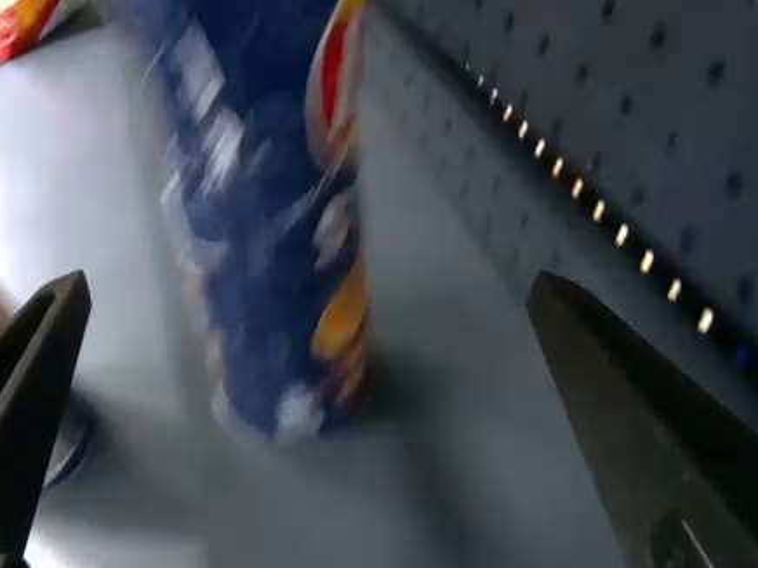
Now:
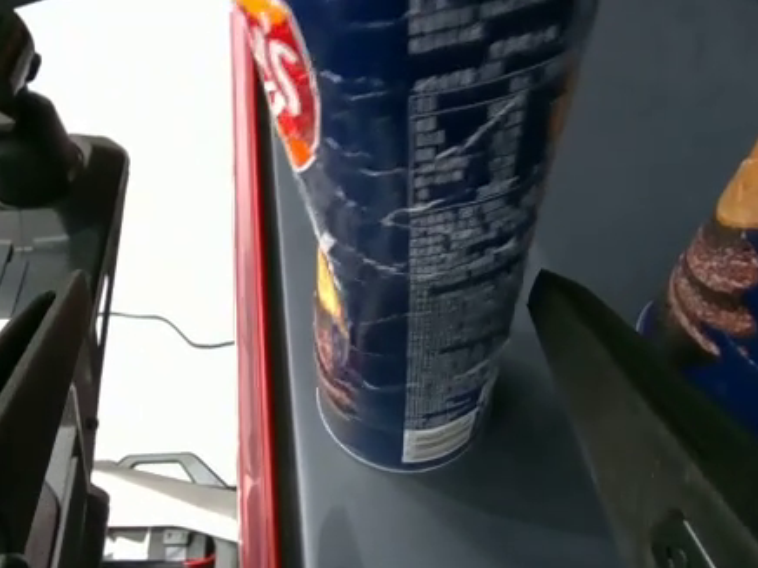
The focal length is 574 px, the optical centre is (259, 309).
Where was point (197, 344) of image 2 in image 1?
hidden
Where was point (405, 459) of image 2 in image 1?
out of view
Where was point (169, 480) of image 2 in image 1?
out of view
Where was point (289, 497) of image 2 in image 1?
out of view
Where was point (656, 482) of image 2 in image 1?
on the gripper
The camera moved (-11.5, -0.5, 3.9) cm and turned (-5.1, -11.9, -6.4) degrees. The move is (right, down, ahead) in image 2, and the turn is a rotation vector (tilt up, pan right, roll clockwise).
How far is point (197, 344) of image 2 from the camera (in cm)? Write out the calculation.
In image 1: hidden, so can't triangulate
Estimated depth: about 132.3 cm
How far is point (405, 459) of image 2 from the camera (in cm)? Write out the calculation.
In image 1: out of view, so can't triangulate
Estimated depth: about 20.0 cm
